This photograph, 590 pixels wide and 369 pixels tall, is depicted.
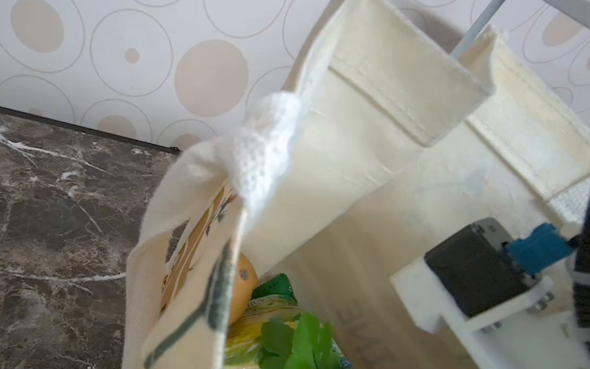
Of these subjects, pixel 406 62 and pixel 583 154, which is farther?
pixel 583 154

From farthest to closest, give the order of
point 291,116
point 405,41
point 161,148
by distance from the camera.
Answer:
point 161,148 → point 405,41 → point 291,116

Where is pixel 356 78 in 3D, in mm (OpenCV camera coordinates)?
(21, -38, 158)

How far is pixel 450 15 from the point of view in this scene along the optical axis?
1.879 ft

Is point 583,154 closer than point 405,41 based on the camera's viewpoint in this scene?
No

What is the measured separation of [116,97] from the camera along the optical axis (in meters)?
0.471

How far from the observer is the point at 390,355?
0.282m

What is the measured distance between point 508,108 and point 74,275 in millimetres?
349

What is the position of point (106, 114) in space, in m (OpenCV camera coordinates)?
(-0.269, -0.095, 0.478)

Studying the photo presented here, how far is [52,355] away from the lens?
0.247 m

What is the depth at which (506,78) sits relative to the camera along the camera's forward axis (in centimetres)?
21.4

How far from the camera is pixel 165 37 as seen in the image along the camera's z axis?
45.1 cm

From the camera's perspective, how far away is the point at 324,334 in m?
0.238

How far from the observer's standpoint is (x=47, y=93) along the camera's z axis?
16.99 inches

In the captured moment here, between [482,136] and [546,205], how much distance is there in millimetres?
45

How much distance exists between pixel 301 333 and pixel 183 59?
0.378 m

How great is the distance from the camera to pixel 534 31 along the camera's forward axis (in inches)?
24.88

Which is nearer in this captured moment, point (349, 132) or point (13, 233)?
point (349, 132)

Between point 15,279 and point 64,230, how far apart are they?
71 millimetres

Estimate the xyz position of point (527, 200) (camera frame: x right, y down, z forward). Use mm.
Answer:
(116, 11, 224)

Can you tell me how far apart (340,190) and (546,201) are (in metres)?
0.109

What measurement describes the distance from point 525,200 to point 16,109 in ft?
1.784

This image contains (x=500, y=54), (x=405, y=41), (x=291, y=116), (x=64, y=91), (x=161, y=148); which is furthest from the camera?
(x=161, y=148)
